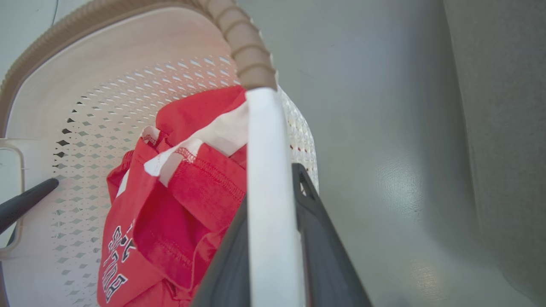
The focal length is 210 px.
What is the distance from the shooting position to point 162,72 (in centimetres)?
18.3

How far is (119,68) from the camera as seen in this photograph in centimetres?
17.0

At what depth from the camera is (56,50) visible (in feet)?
0.445

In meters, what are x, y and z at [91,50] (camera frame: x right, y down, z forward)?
(-0.131, -0.073, 0.143)

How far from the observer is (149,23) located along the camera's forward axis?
12.6cm

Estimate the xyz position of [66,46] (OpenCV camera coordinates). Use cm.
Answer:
(-14.3, -7.3, 13.5)

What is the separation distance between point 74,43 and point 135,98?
0.081m

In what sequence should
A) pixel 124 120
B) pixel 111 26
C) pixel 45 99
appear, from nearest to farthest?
1. pixel 111 26
2. pixel 45 99
3. pixel 124 120

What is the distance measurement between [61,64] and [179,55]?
0.287 feet

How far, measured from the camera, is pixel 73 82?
0.561 feet

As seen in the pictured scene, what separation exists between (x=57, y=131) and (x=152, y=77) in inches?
4.57

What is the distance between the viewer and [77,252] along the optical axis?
21.3cm

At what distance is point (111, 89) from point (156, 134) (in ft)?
0.193

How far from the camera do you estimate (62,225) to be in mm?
209

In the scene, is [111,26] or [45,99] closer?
[111,26]

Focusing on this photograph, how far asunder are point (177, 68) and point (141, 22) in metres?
0.053

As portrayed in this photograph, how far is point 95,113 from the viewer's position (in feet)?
0.694

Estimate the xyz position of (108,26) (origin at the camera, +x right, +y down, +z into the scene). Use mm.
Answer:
(-105, -80, 127)

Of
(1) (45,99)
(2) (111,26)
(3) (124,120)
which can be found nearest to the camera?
(2) (111,26)

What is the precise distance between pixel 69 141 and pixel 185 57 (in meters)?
0.166

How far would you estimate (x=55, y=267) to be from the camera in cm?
19.4

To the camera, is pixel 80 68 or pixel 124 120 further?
pixel 124 120
